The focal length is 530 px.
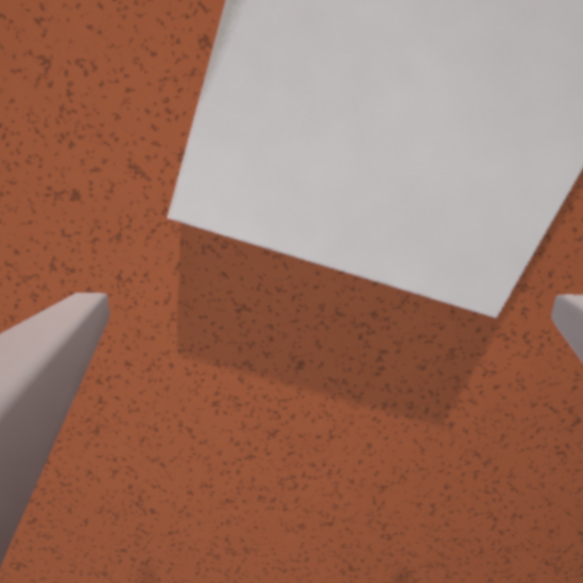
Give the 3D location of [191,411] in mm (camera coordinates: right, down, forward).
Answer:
(-33, 39, 176)

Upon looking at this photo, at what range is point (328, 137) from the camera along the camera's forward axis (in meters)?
0.114

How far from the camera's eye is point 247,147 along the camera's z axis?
4.52 inches

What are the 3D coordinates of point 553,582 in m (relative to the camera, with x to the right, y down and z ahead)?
(0.101, 0.112, 0.220)

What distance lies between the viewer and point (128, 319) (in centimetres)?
15.9

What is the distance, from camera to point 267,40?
10.5 cm

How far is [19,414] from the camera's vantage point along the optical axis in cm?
6.2

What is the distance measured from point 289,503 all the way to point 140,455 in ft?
0.183

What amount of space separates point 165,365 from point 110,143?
0.231 feet

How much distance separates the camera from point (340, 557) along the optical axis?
0.210m

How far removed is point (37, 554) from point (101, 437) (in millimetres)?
65

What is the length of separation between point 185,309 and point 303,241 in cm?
5.1

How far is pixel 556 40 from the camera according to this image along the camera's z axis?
0.351ft

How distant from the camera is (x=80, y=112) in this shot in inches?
5.13
